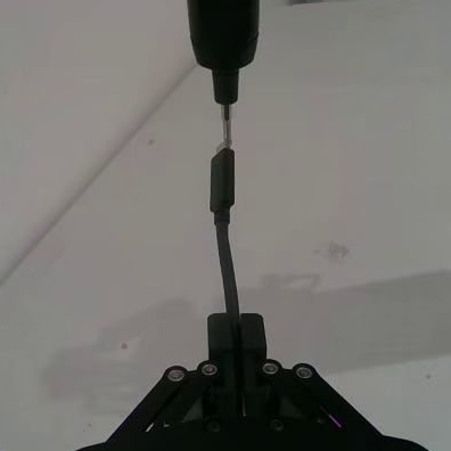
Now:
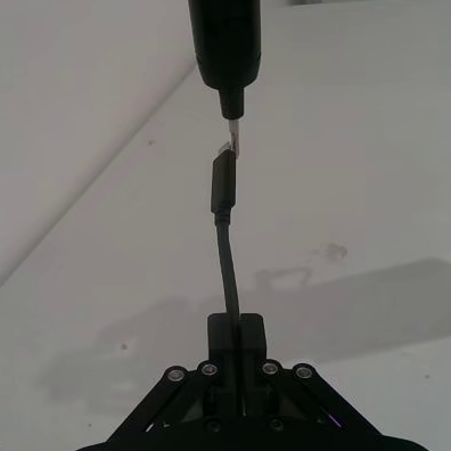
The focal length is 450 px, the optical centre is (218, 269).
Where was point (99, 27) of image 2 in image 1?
[99, 28]
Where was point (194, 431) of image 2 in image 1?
on the gripper
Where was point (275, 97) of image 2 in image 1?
[274, 98]
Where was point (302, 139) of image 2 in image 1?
[302, 140]
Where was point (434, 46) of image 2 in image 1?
[434, 47]
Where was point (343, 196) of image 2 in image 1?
[343, 197]
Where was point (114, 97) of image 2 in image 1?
[114, 97]
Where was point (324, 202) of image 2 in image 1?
[324, 202]
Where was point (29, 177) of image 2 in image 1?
[28, 177]
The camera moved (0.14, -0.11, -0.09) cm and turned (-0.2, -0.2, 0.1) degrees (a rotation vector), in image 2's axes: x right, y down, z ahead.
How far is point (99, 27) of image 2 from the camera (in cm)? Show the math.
In image 1: (99, 28)
Lens distortion: small
With the camera's turn undone = (99, 28) rotated by (0.2, 0.2, -0.1) degrees = (100, 26)
Shift in x = 100 - 99 = 1 px, too small to triangulate
Estimated depth ≈ 47.3 cm
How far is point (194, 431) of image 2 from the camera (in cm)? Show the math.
In image 1: it moves with the camera, so can't triangulate
Estimated depth ≈ 11.3 cm
